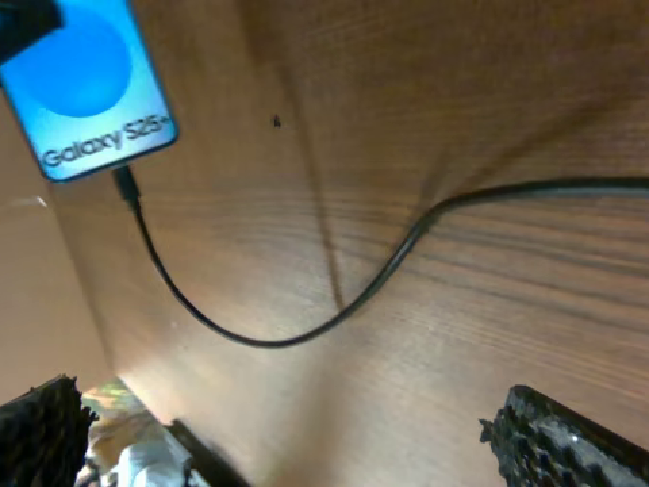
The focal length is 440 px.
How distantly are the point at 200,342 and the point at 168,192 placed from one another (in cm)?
16.2

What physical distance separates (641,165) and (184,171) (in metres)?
0.29

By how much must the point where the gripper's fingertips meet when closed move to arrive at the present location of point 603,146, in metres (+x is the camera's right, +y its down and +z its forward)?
(0.087, -0.063, 0.037)

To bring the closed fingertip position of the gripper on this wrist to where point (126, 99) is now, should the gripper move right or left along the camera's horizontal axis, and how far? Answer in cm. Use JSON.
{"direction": "left", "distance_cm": 9.3}

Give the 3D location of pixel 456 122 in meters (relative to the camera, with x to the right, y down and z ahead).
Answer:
(0.047, -0.044, 0.162)

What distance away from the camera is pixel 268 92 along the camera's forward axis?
0.23 m

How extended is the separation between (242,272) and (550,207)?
22.4cm

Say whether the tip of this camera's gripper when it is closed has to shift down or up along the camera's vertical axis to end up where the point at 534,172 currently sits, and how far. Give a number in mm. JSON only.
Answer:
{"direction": "up", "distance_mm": 58}

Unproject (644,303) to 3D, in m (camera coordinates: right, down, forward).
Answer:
(0.097, 0.018, 0.139)

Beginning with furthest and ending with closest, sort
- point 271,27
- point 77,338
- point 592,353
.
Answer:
point 77,338, point 271,27, point 592,353

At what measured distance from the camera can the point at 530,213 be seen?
0.15 meters

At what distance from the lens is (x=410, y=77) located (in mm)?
169

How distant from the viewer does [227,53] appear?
246mm

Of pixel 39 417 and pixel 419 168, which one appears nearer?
pixel 39 417

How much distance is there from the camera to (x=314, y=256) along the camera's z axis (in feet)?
0.82

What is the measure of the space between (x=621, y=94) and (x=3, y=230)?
92.7 cm

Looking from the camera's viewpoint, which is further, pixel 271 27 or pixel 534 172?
pixel 271 27

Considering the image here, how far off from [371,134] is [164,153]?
225 millimetres

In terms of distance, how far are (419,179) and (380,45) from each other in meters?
0.06

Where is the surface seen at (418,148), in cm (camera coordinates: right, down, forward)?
(3.7, -3.8, 17.7)

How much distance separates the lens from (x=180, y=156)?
333 mm

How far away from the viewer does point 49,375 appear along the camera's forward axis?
84.2 centimetres

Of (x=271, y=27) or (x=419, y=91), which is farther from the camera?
(x=271, y=27)

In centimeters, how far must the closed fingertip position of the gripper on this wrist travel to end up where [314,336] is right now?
18.5

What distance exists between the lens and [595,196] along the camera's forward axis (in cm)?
13.8

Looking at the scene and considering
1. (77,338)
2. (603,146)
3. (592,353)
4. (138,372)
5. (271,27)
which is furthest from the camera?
(77,338)

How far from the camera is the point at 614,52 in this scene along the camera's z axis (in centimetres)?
12.3
